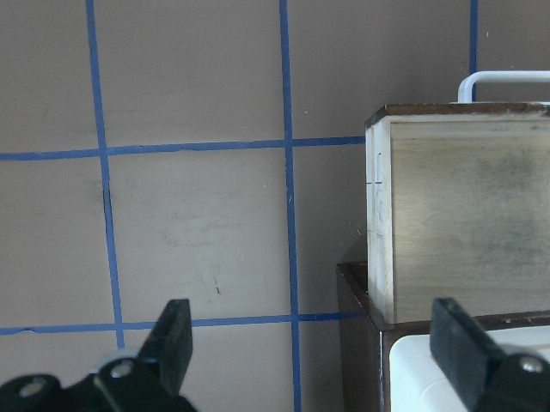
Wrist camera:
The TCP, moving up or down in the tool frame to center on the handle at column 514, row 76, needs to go 111 mm up.
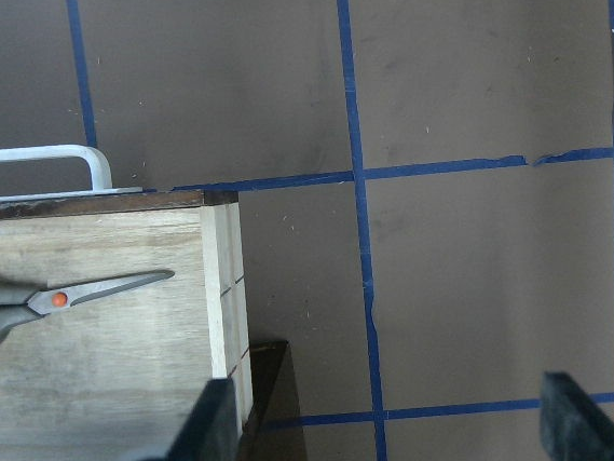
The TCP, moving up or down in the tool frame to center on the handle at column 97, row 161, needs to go 68 mm up.
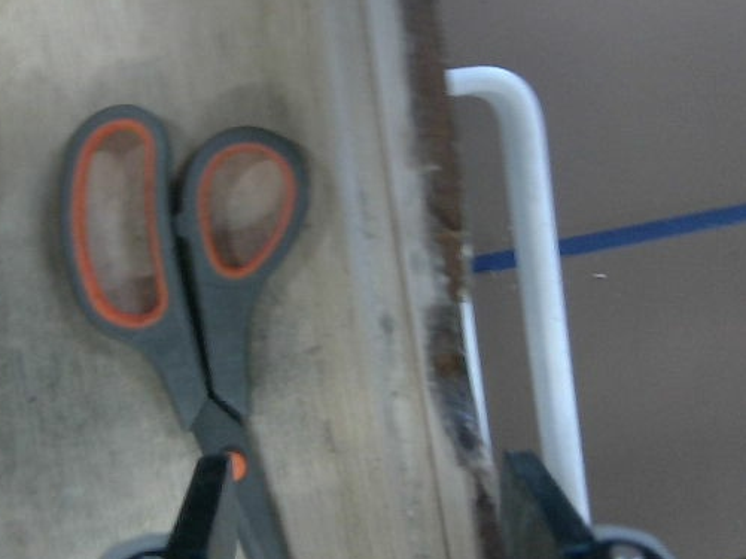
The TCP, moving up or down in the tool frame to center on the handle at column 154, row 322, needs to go 25 mm up.
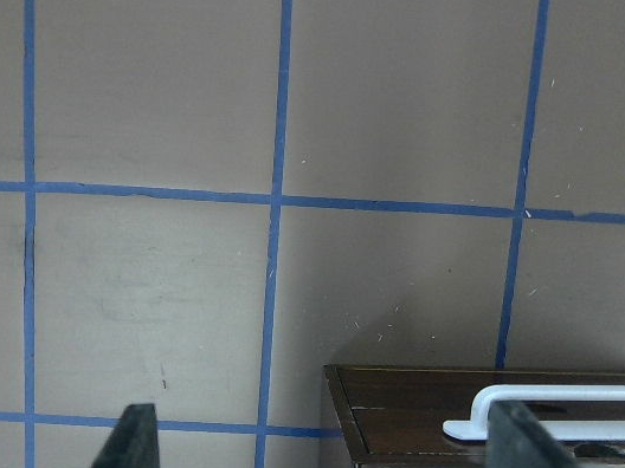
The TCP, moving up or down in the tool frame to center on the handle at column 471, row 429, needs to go 124 mm down.
